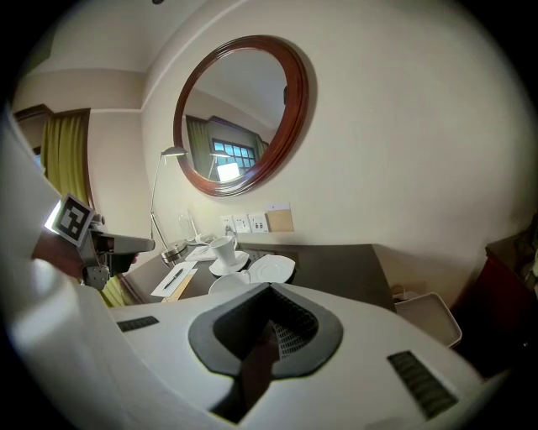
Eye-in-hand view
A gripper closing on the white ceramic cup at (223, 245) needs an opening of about 0.070 m.
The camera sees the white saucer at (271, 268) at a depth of 0.379 m.
